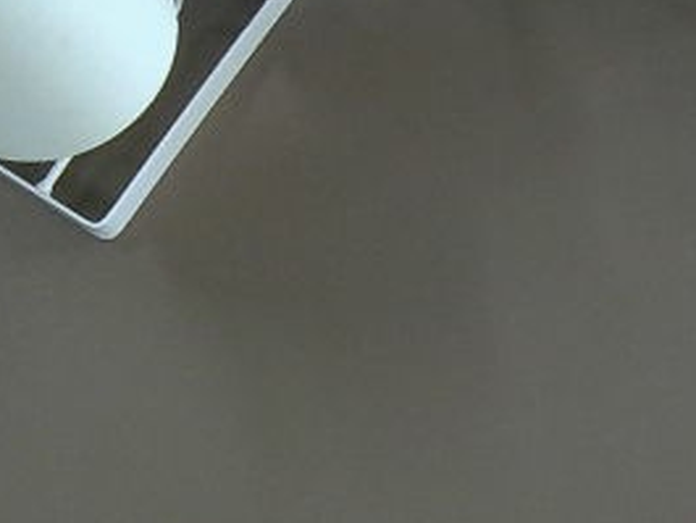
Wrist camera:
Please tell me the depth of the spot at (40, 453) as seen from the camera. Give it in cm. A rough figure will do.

Its depth is about 42 centimeters.

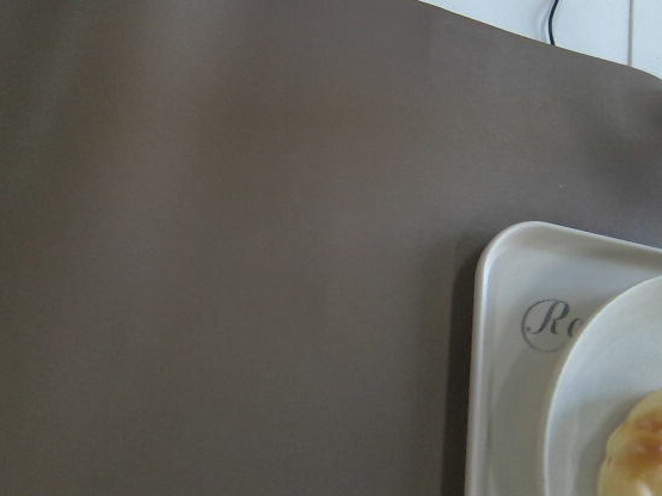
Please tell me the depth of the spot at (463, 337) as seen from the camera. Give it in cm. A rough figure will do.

Its depth is about 26 centimeters.

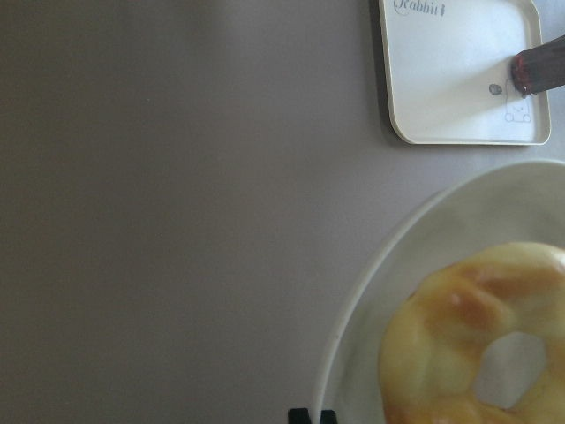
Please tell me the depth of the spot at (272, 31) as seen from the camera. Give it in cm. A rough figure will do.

Its depth is about 40 centimeters.

